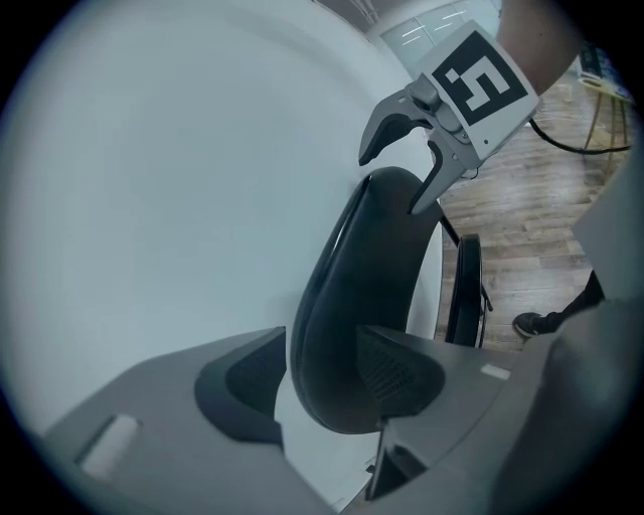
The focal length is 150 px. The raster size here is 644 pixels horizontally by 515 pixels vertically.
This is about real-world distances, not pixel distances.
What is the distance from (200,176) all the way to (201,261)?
0.072 meters

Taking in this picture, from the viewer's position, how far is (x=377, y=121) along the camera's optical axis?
137 mm

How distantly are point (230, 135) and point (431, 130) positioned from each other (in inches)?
7.79

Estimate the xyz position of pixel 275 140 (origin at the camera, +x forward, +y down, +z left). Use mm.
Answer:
(141, -124, 50)

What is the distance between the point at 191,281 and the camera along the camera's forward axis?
0.096 m

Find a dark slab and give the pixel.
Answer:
[364, 267]

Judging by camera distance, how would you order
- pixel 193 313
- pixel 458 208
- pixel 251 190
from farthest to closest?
pixel 458 208 → pixel 251 190 → pixel 193 313

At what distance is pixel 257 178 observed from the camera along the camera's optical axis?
0.131 metres

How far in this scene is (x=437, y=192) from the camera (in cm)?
13.4

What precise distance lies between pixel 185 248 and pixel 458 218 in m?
1.492

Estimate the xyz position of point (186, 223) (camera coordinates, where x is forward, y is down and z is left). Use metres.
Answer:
(0.096, -0.023, 0.105)

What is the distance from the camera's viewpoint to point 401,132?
0.492 ft

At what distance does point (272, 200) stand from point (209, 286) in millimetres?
94

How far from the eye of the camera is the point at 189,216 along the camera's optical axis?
9.7 centimetres

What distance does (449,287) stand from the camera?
76.1 cm

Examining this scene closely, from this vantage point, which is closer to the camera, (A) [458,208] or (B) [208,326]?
(B) [208,326]

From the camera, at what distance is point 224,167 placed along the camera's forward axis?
113 mm

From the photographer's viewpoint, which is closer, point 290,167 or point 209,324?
point 209,324
